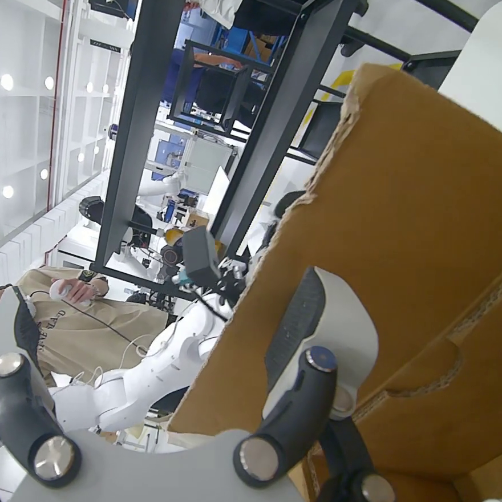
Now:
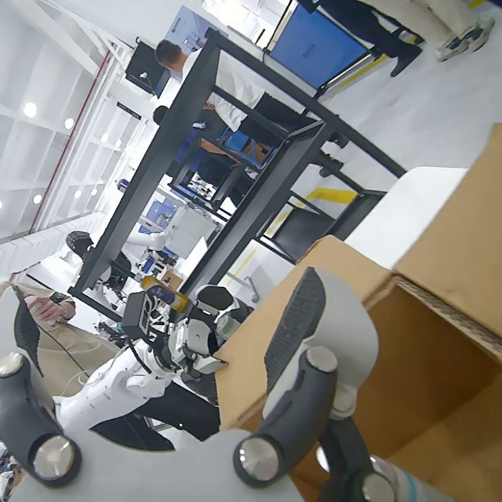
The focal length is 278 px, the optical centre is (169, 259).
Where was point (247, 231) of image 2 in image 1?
[277, 146]
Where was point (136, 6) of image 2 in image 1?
out of view
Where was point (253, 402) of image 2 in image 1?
hidden
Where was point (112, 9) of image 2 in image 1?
out of view
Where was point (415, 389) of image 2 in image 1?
out of view
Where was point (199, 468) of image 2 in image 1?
on the gripper
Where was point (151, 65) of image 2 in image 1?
out of view
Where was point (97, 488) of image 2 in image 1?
on the gripper
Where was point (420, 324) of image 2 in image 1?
out of view
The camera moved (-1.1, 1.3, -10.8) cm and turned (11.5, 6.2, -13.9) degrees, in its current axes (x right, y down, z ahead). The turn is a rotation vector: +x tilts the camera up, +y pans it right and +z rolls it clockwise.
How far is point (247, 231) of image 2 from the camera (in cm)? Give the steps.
In image 1: (277, 146)
Lens distortion: small
Without the rotation = (277, 146) rotated by (-11.5, -6.2, 13.9) degrees = (255, 232)
Disparity in x = 255 - 247 = 8 px, too small to triangulate
Depth ≈ 71.2 cm
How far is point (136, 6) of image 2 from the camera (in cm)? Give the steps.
In image 1: out of view, so can't triangulate
Depth ≈ 309.4 cm
